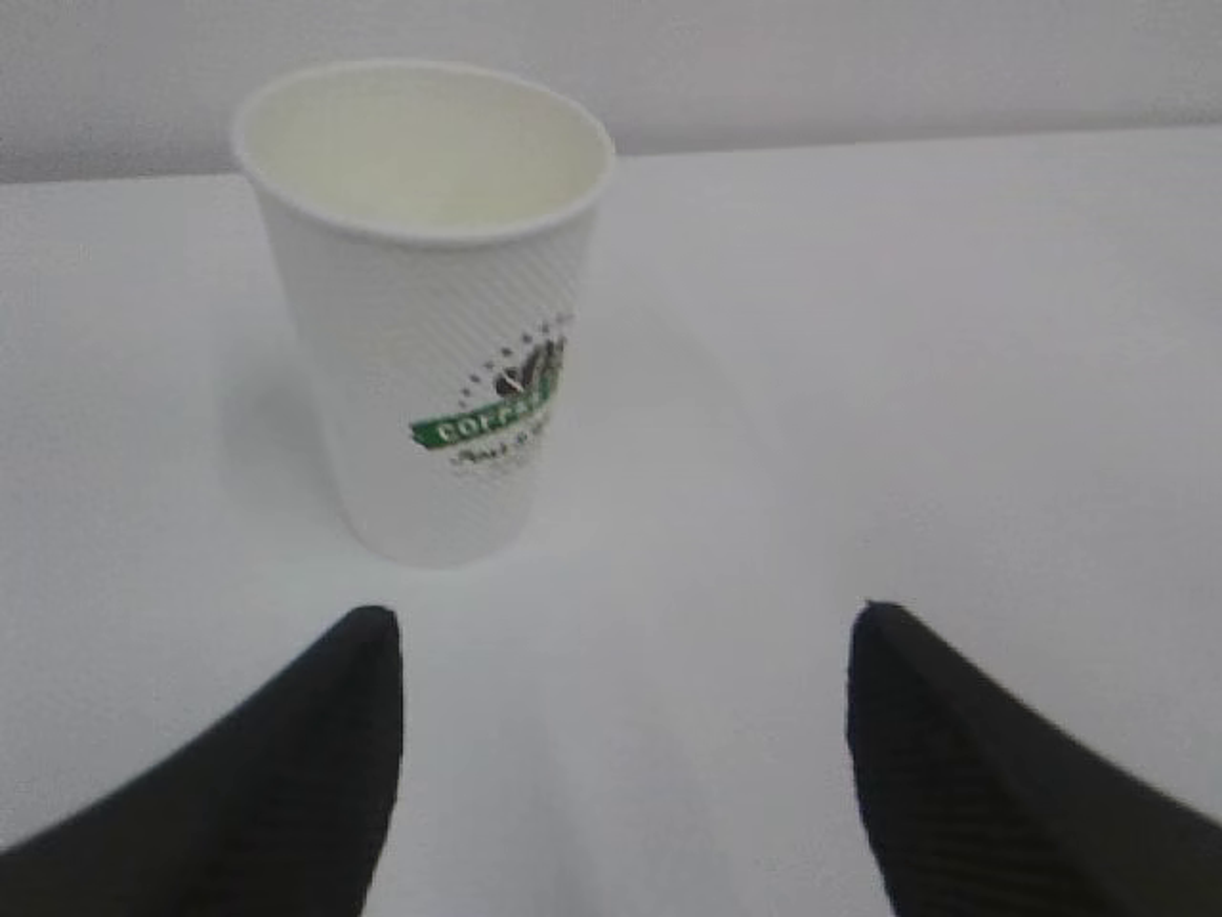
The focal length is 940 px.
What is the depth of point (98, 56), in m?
0.407
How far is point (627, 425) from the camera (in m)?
0.326
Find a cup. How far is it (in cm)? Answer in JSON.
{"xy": [442, 325], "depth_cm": 20.1}
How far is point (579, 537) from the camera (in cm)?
28.4
